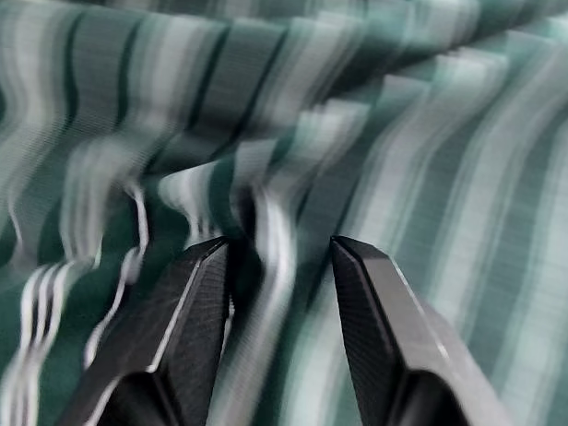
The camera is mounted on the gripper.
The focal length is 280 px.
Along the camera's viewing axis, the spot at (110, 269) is 8.8 cm out.
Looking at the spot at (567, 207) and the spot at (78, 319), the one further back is the spot at (567, 207).
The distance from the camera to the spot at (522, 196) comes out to 10.9 cm.
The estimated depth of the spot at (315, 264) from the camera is 9.9 cm.
